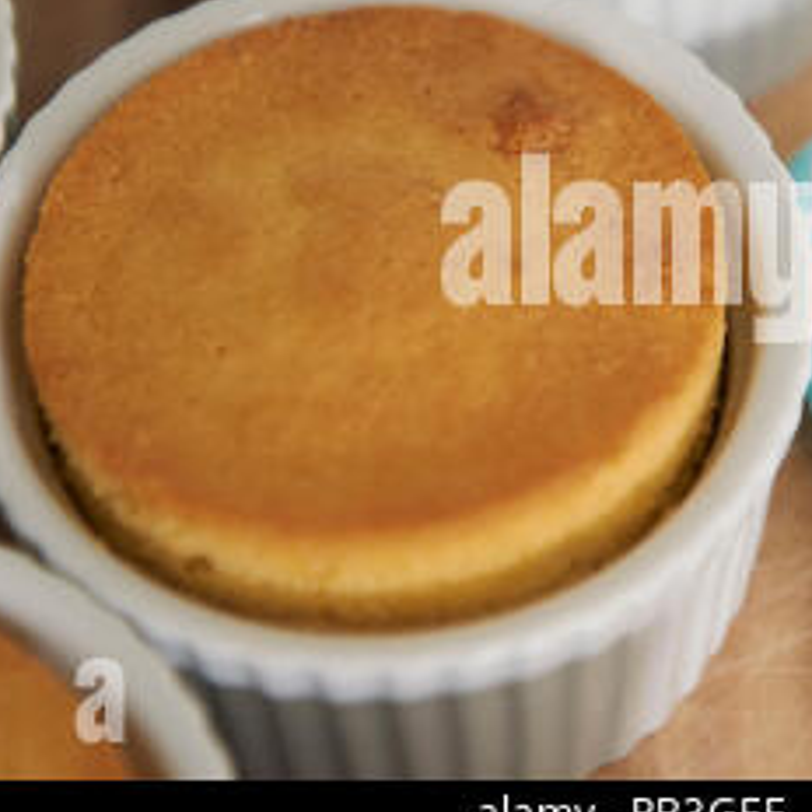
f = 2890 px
For my lab report, what is the width of the white ramekin near x=460, y=670? Answer in cm. Format: JSON
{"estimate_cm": 9.1}
the souffle near x=351, y=330 broader than 3.9 centimeters
Format: JSON
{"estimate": true}
camera to the souffle near x=351, y=330 distance pls
Answer in cm. Format: JSON
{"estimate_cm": 30.8}
Camera-to-white ramekin near x=460, y=670 range? Answer in cm. Format: JSON
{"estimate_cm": 28.9}
